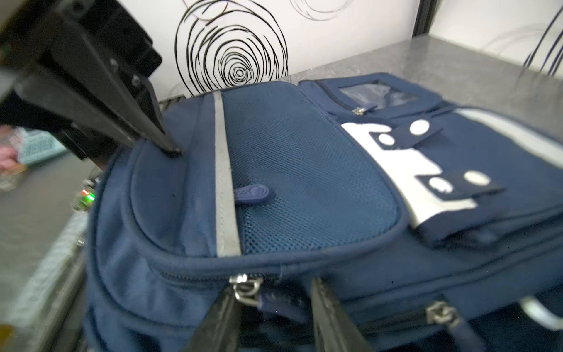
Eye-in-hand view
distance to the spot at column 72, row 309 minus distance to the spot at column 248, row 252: 14.0 centimetres
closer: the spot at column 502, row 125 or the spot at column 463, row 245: the spot at column 463, row 245
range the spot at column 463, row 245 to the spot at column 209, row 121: 20.3 centimetres
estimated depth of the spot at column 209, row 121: 18.6 centimetres
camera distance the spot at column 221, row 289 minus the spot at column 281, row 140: -7.2 centimetres
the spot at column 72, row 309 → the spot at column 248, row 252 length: 28.9 centimetres
